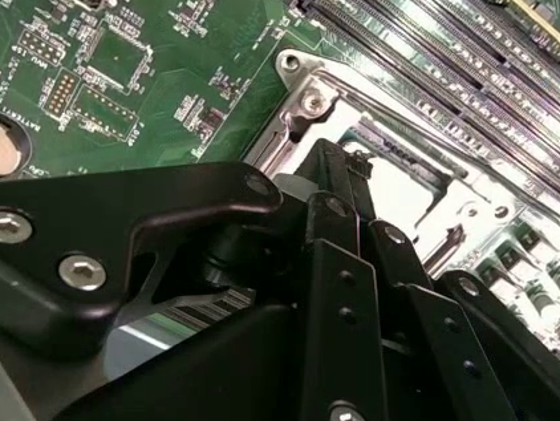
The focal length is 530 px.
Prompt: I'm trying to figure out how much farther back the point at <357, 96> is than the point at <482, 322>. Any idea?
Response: Looks like 56 millimeters.

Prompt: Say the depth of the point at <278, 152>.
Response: 173 millimeters from the camera.

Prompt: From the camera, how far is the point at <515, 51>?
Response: Maybe 160 millimeters.

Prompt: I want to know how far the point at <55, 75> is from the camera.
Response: 167 millimeters or so.

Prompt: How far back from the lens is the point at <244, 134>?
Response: It's about 176 millimeters away.

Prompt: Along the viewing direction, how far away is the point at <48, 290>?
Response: I'd estimate 67 millimeters.

